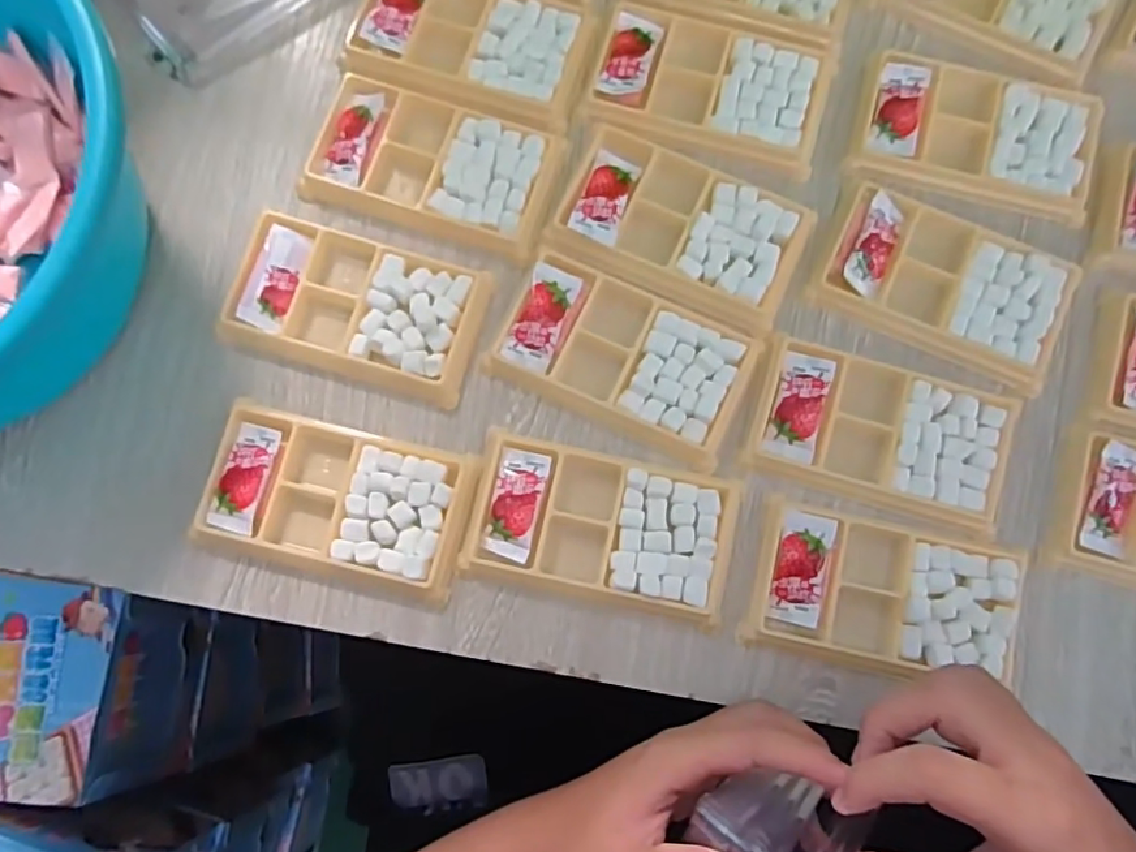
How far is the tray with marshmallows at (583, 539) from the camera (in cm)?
38.2
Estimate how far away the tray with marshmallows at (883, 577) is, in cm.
37.6
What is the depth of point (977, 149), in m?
0.417
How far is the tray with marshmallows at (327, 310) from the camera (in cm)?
40.1
